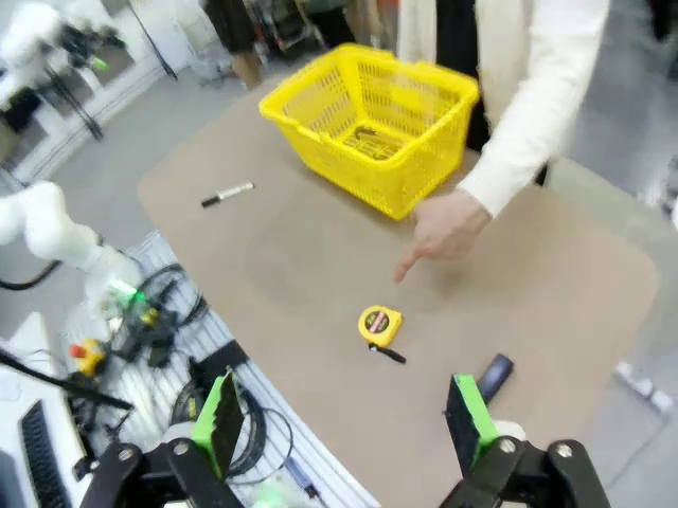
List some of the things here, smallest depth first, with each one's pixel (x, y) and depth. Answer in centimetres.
- dark cylindrical object: [497, 374], 46.5 cm
- dark cylindrical object: [70, 387], 56.0 cm
- yellow tape measure: [377, 325], 58.2 cm
- black keyboard: [47, 482], 64.7 cm
- yellow plastic basket: [386, 130], 82.9 cm

